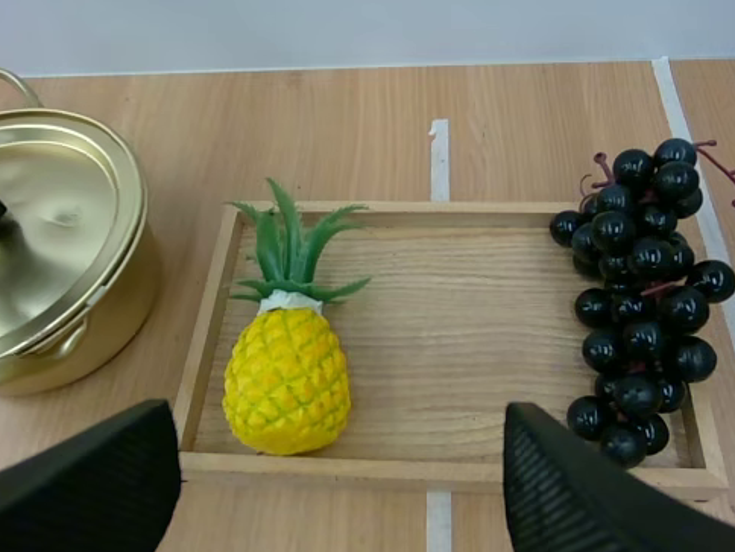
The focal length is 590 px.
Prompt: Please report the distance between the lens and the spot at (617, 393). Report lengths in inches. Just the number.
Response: 10

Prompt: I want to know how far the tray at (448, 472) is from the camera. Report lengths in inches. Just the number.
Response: 11

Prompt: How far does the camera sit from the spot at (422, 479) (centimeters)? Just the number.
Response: 27

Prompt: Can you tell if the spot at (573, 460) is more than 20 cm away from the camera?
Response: No.

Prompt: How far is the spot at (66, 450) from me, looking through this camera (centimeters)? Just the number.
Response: 9

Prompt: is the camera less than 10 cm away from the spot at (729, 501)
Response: No.

